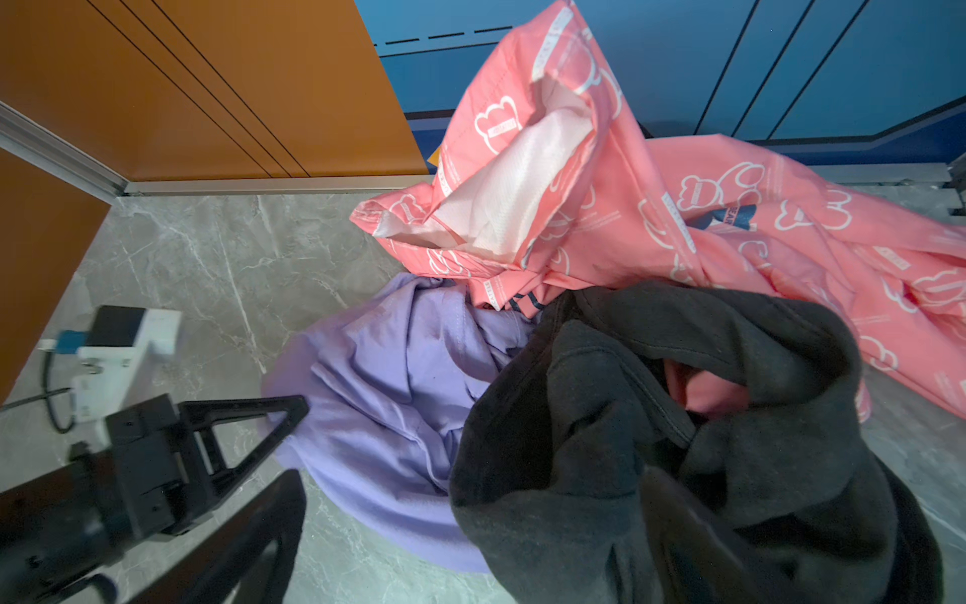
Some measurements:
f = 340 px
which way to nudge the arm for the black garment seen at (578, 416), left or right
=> For alignment with the black garment seen at (578, 416), the direction of travel is right.
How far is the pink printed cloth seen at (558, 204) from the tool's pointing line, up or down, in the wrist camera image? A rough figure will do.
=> According to the wrist camera, the pink printed cloth seen at (558, 204) sits relative to the claw's center line at 2 in up.
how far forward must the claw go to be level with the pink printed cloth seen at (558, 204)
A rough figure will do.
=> Depth-wise, along the approach, the pink printed cloth seen at (558, 204) lies in front of the fingers by 4 in.
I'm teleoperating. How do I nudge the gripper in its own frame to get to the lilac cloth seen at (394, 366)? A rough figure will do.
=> The TCP reaches the lilac cloth seen at (394, 366) after a tool-frame translation of 3 in to the left, 4 in down and 7 in forward.
